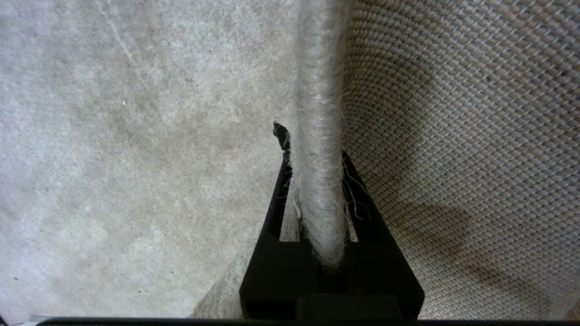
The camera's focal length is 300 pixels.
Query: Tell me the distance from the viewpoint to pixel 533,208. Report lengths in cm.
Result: approx. 14.6 cm
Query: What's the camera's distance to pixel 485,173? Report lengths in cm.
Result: approx. 15.1 cm
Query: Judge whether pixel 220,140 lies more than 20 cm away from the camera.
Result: yes
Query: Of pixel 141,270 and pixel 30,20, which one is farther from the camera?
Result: pixel 141,270
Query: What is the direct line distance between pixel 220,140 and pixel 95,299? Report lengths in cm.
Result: approx. 45.4 cm
